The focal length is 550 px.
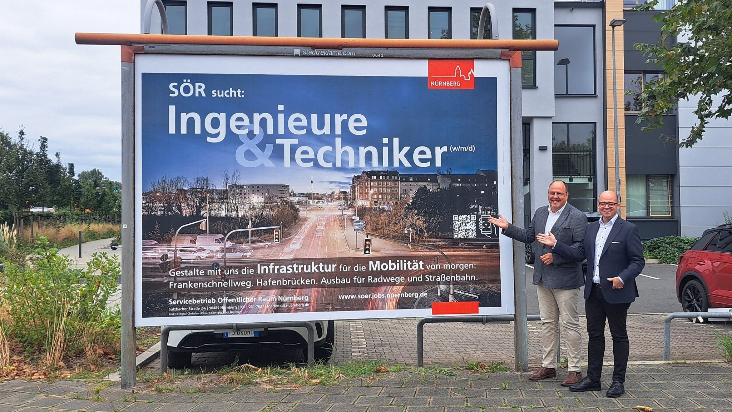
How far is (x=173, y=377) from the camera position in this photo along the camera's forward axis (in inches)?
218

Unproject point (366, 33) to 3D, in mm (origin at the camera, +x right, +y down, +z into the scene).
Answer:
(40, -7650, 24453)

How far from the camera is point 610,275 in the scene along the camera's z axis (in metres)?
4.88

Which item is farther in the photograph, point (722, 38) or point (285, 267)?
point (722, 38)

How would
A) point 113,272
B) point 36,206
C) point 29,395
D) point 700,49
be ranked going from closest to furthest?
point 29,395 < point 113,272 < point 700,49 < point 36,206

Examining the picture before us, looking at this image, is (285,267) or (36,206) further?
(36,206)

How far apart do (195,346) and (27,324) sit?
204 cm

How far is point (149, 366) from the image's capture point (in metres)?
6.70

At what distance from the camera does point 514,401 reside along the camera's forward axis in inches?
186

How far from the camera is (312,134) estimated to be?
18.0ft

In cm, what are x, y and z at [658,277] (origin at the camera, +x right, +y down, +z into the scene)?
(898, 218, 1691)

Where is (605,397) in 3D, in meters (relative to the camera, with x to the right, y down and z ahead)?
(2.11, 1.69, 4.85)

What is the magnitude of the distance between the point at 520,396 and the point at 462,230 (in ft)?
5.46

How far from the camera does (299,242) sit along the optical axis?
213 inches

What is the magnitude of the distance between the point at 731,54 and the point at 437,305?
5510 mm

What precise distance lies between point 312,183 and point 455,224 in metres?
1.51

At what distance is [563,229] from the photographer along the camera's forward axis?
523 centimetres

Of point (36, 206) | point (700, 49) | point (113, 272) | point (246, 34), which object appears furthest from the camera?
point (36, 206)

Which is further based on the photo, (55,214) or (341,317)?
(55,214)

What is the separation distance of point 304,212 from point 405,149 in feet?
3.89

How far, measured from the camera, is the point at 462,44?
552cm

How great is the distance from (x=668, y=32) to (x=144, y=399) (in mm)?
9256

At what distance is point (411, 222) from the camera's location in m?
5.56
